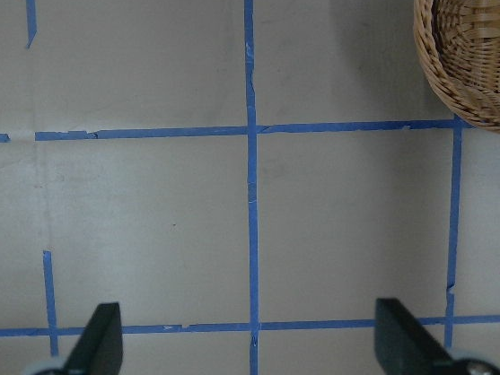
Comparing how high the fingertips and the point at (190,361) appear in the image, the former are higher.
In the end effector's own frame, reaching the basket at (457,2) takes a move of 10 in right, 8 in up and 12 in forward.
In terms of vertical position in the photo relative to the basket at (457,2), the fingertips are further down.
